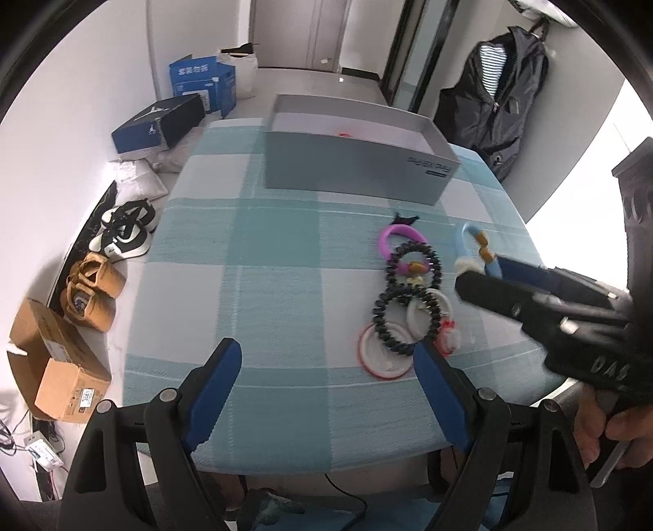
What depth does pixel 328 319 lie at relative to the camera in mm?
174

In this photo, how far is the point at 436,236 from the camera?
0.23 metres

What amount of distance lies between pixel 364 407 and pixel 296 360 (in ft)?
0.18

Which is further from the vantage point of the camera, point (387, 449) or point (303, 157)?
point (303, 157)

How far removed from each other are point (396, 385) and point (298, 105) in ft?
0.94

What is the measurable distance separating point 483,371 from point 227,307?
207mm

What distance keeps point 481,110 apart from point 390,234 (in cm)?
43.8

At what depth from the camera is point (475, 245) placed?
233mm

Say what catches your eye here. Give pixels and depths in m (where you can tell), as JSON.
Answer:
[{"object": "blue carton", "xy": [202, 82], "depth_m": 0.833}, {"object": "purple bangle", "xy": [398, 237]}, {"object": "Jordan shoebox", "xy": [159, 123], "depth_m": 0.581}, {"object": "dark jacket", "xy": [502, 90]}, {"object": "brown carton", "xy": [57, 364]}, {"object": "checked teal tablecloth", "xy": [278, 262], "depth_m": 0.188}]

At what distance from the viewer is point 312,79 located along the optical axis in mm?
1556

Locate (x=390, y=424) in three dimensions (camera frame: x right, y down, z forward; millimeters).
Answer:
(42, 96, 142)

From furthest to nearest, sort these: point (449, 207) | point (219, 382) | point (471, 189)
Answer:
point (471, 189) > point (449, 207) > point (219, 382)

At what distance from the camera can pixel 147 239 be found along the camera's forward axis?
0.61 m

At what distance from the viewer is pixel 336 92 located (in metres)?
1.44

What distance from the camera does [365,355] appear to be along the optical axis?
162mm

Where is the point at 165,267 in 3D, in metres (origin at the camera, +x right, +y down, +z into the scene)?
(-0.126, -0.009, 0.169)

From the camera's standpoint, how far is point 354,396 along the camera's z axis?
0.15 meters

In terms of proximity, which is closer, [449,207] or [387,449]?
[387,449]
